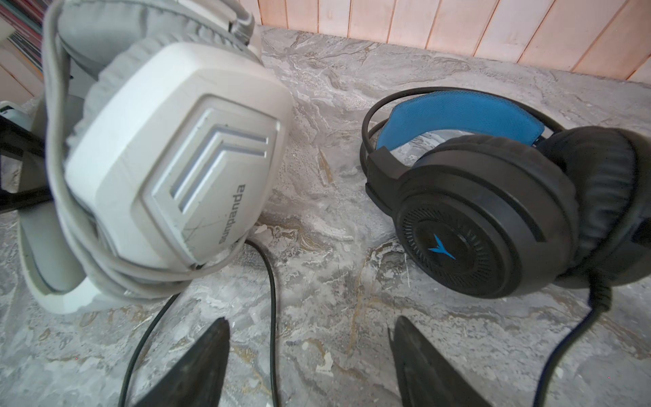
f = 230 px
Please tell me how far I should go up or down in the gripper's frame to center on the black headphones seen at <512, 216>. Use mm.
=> Up: 30 mm.
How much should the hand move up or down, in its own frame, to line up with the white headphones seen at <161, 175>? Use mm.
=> Up: 57 mm.
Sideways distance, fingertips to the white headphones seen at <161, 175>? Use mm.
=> Left: 53 mm.
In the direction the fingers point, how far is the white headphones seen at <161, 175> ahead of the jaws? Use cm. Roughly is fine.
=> Around 2 cm.
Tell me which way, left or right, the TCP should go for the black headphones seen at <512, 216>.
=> Right.
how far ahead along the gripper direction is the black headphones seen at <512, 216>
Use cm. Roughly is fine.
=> Around 3 cm.
